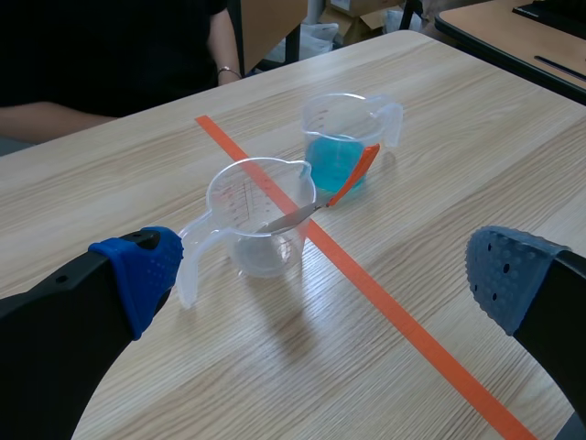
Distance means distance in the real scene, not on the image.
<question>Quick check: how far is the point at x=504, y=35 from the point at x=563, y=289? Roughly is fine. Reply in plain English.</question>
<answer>Roughly 901 mm.</answer>
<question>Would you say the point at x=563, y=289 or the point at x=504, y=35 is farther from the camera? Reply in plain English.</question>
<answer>The point at x=504, y=35 sits farther back.</answer>
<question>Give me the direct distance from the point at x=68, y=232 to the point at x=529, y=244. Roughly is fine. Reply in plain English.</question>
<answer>Roughly 425 mm.</answer>
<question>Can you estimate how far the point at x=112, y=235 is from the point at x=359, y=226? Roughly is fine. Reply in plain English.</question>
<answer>269 mm</answer>
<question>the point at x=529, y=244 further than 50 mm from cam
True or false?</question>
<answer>true</answer>
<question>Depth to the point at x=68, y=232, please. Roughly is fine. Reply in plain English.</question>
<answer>Somewhere near 384 mm.</answer>
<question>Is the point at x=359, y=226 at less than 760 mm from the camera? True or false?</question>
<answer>true</answer>
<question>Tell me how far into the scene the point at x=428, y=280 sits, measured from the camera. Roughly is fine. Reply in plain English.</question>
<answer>362 mm, roughly.</answer>
